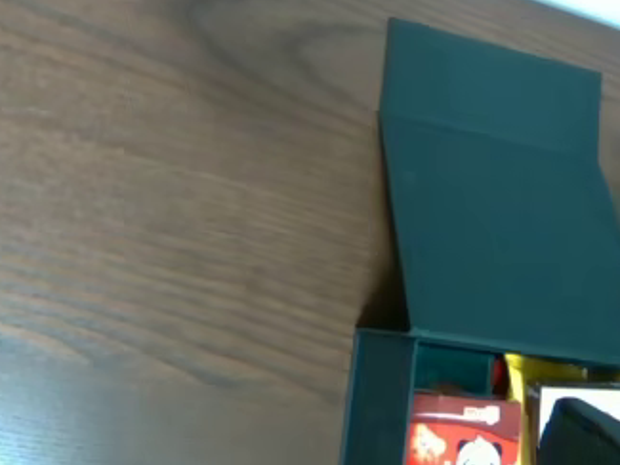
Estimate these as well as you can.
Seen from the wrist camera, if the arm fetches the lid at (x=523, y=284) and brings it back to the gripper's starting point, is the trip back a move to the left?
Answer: Yes
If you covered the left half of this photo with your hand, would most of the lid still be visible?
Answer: Yes
